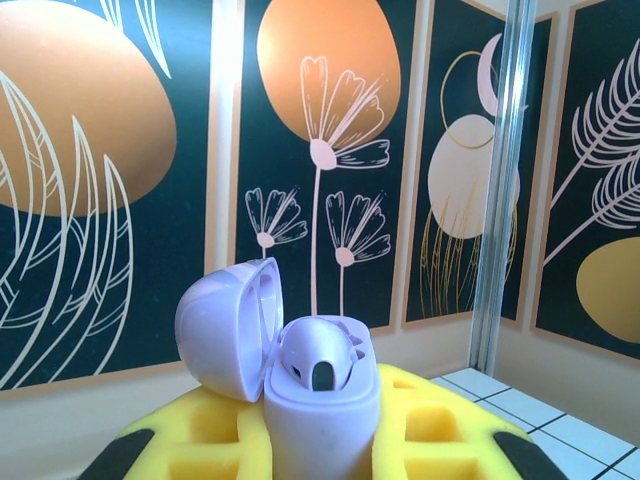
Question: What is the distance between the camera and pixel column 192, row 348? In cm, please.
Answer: It's roughly 6.7 centimetres from the lens.

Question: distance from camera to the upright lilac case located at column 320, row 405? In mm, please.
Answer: I'd say 61 millimetres.

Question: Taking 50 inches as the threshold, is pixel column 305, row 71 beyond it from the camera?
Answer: nope

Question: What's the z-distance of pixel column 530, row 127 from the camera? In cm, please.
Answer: It's roughly 80.0 centimetres from the lens.

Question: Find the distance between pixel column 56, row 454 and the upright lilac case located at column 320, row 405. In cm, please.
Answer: ~56.3 centimetres

